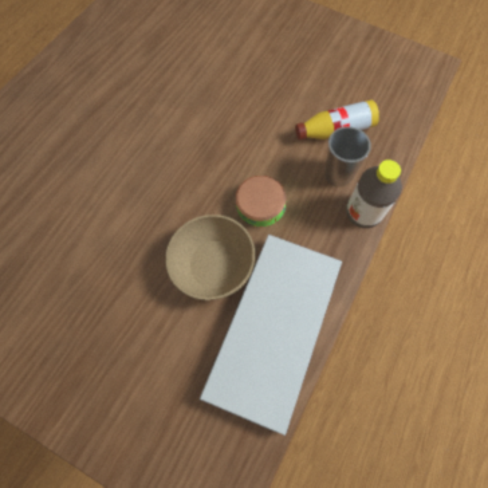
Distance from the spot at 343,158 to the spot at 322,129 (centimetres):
6.6 cm
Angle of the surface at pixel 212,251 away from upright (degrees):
90°
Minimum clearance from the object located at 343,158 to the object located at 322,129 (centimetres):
4.1 cm
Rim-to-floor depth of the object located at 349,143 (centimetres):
9.1 cm
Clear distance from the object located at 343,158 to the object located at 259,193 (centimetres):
8.3 cm
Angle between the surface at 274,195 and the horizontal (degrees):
0°
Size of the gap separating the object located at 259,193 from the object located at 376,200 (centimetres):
10.8 cm
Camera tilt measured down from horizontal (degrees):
70°
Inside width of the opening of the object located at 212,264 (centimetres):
12.8 cm
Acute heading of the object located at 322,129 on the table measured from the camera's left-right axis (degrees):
16°
